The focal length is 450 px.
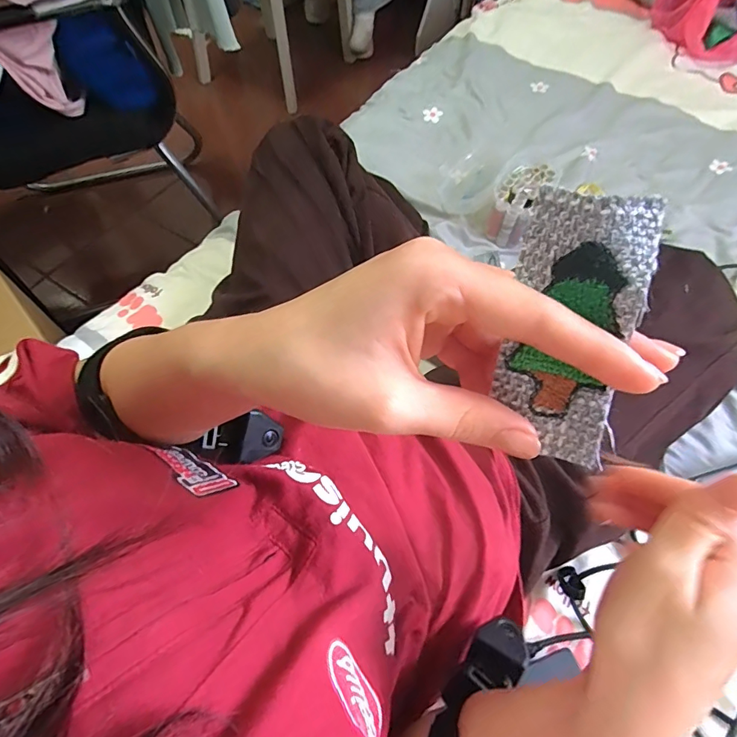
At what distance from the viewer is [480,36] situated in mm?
909

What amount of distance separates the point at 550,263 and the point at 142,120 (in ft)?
3.36

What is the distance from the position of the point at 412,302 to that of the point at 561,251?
0.05m

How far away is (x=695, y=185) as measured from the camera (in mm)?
737

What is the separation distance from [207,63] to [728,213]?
1.80 m

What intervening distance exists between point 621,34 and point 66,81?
1100 millimetres

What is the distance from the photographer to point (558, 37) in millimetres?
924

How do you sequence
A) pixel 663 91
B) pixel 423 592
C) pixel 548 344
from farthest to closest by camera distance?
pixel 663 91 > pixel 423 592 > pixel 548 344

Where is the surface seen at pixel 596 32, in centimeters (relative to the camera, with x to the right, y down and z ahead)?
(47.8, -70.6, 94.4)

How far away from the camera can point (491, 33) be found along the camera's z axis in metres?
0.92

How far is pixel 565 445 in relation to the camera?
148mm

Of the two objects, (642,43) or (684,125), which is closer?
(684,125)

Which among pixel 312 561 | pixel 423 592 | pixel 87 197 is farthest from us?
pixel 87 197

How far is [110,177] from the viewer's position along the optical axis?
1.40 m

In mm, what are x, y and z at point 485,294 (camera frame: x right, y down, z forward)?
(33, -21, 129)

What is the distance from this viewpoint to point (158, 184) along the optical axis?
143.2 centimetres

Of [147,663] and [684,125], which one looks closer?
[147,663]

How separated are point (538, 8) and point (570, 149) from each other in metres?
0.47

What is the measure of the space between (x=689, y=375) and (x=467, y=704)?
1.202 feet

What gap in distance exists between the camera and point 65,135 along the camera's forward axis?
857 millimetres

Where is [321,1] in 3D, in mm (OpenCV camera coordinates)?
(-203, -1577, 1930)

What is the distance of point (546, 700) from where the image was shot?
0.20 m

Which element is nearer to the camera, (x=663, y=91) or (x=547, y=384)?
(x=547, y=384)
